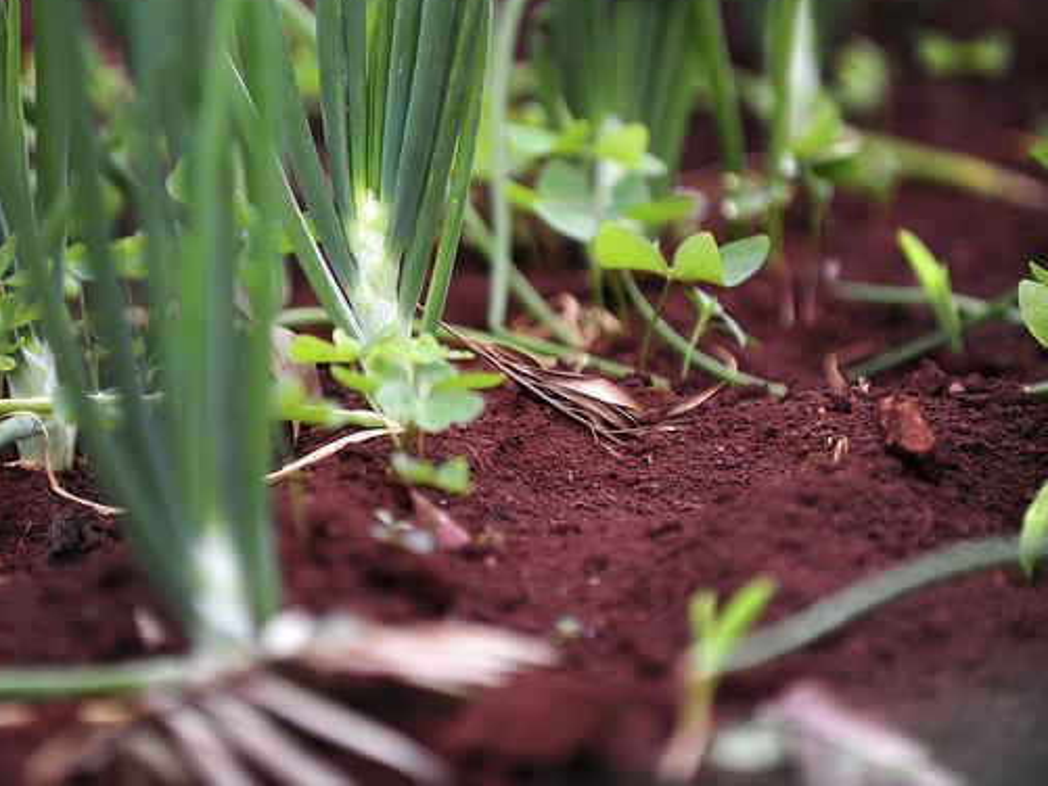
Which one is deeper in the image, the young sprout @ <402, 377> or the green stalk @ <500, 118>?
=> The green stalk.
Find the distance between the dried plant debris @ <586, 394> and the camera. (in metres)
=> Roughly 0.735 m.
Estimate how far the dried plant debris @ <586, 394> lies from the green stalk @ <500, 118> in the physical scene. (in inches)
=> Roughly 5.6 in.
